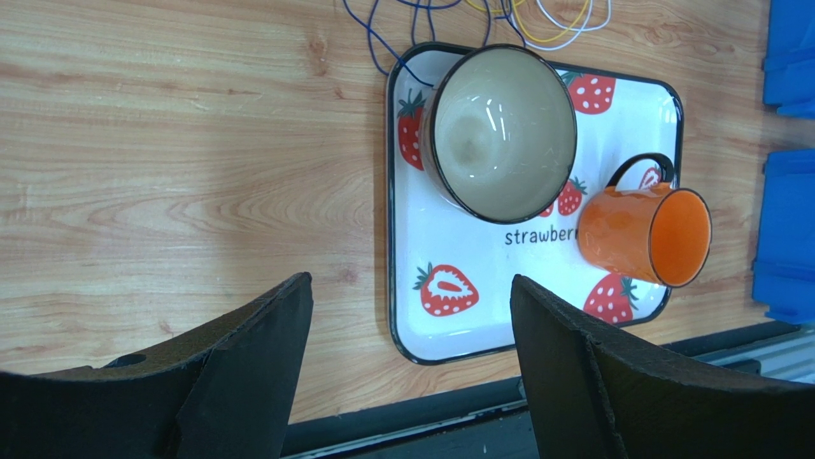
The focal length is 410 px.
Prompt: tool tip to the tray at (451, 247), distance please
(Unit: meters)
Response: 0.220

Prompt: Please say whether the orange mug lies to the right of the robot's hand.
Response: yes

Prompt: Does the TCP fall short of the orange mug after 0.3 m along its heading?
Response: no

